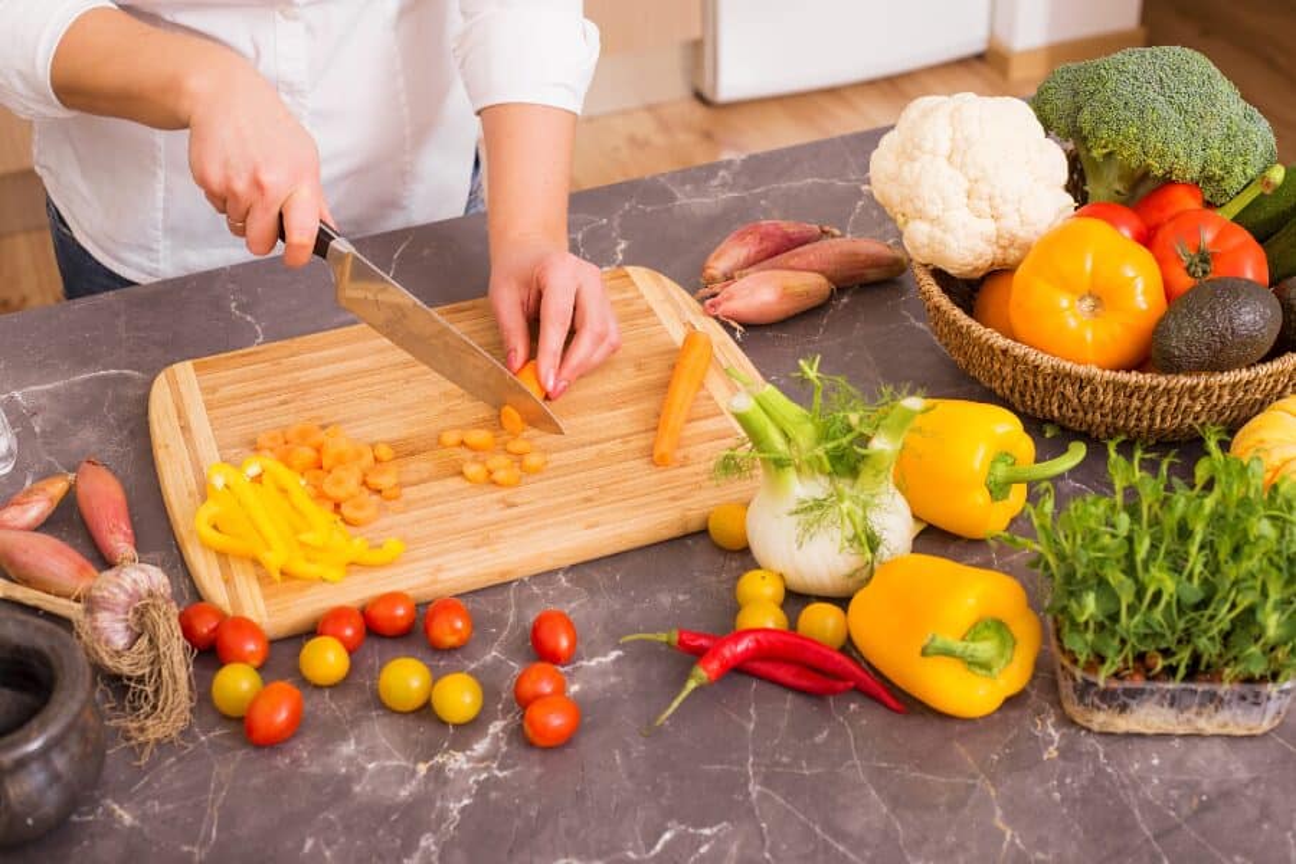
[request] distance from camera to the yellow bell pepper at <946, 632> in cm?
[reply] 108.6
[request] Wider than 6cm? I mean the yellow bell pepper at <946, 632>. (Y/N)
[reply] Y
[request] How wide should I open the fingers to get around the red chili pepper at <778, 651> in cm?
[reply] 1.3
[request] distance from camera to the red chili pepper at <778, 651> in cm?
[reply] 111.7
